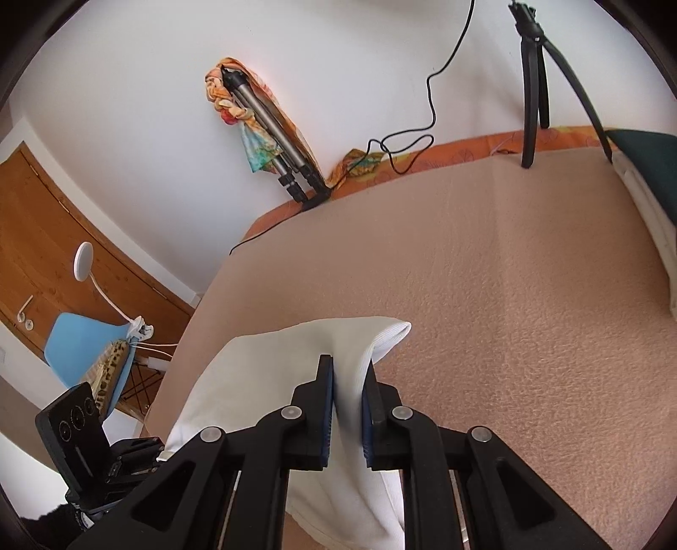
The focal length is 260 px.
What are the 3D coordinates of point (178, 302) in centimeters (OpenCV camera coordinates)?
(-104.7, 7.1, 144.2)

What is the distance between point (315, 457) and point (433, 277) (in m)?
0.178

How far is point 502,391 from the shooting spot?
0.414 feet

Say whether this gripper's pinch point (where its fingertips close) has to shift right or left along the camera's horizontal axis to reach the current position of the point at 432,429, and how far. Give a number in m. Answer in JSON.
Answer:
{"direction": "right", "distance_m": 0.026}

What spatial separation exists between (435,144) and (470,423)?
15.40 inches

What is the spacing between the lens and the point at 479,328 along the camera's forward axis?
159 mm

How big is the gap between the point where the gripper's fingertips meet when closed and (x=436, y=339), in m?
0.079

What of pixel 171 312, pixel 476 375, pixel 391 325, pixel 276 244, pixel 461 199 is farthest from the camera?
pixel 171 312

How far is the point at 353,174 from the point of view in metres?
0.427

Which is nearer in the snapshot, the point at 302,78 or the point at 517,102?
the point at 517,102

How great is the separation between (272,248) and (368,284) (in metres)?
0.257

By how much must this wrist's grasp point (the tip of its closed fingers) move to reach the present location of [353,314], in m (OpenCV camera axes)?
(0.009, -0.015, 0.101)

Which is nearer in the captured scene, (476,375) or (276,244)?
(476,375)

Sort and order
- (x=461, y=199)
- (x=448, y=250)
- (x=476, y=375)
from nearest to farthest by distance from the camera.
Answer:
(x=476, y=375) < (x=448, y=250) < (x=461, y=199)

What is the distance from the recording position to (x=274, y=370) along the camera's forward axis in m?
0.159

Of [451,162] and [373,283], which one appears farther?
[451,162]

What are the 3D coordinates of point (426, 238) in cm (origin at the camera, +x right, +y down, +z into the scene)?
(8.1, -5.1, 24.0)

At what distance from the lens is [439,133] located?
33.1 cm

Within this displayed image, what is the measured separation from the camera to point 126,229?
1.073 metres

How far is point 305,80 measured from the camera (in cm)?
31.1

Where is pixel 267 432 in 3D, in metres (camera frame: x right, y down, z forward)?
(-0.022, 0.041, 0.066)

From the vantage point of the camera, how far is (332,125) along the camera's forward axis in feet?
1.239

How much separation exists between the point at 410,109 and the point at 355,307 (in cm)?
31.3

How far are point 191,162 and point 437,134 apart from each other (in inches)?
23.15

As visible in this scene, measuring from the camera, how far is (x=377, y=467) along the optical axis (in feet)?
0.211

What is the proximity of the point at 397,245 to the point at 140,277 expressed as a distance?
1.617 metres

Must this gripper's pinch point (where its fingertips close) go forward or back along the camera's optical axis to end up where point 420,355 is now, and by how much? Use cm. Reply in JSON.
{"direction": "forward", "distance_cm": 4.2}
